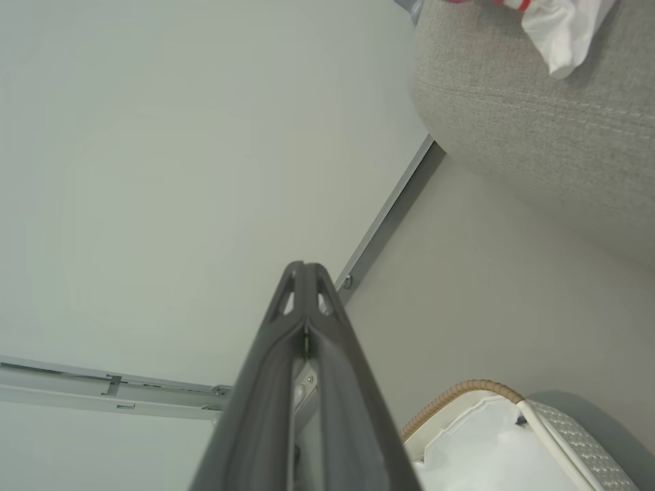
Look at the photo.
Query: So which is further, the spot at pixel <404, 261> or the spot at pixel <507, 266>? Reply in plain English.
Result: The spot at pixel <404, 261> is further away.
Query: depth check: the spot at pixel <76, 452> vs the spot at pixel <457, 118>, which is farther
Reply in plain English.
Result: The spot at pixel <76, 452>, by depth.
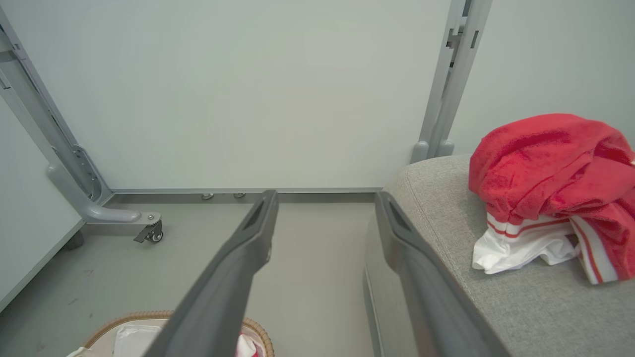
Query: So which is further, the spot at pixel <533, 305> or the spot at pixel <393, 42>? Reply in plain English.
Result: The spot at pixel <393, 42> is further away.
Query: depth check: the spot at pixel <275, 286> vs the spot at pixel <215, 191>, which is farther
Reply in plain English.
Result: The spot at pixel <215, 191>, by depth.
